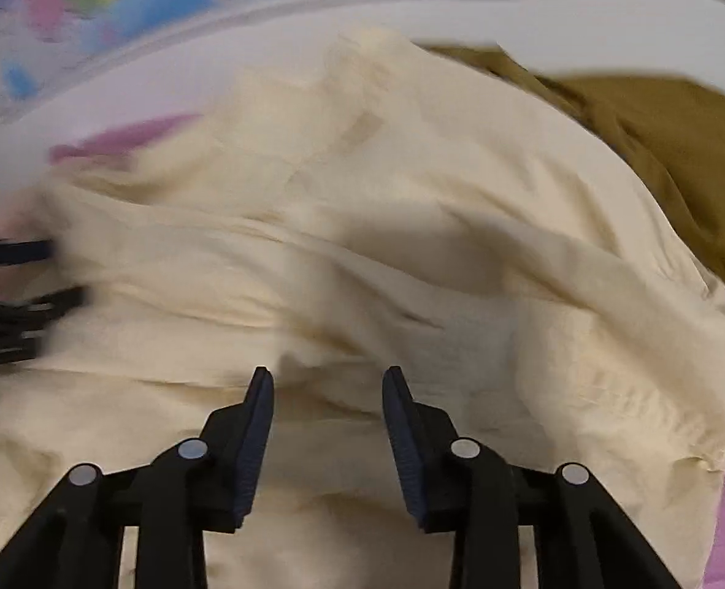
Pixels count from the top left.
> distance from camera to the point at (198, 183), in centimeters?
About 29.2 centimeters.
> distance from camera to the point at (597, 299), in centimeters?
About 13.1 centimeters.
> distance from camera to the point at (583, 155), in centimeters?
About 14.9 centimeters.
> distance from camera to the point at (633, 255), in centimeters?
About 12.9 centimeters.
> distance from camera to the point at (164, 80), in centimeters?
About 34.6 centimeters.
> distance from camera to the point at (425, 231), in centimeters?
About 16.9 centimeters.
